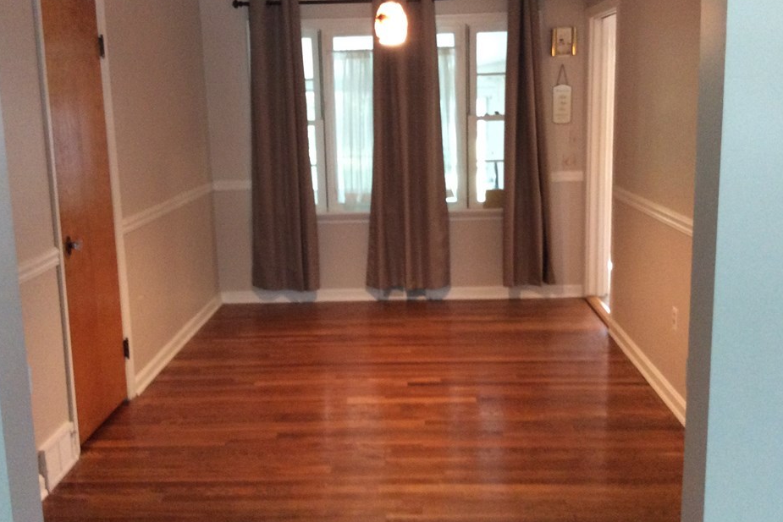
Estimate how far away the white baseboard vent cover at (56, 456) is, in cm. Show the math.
Edge pixels: (71, 421), (47, 492)
Physical size ~ 31.2 cm
Size in the image = sqrt((71 - 47)**2 + (492 - 421)**2) = 75 px
Focal length ~ 800 px
Depth = focal length * physical size / size in the image = 800 * 31.2 / 75 = 332.8 cm
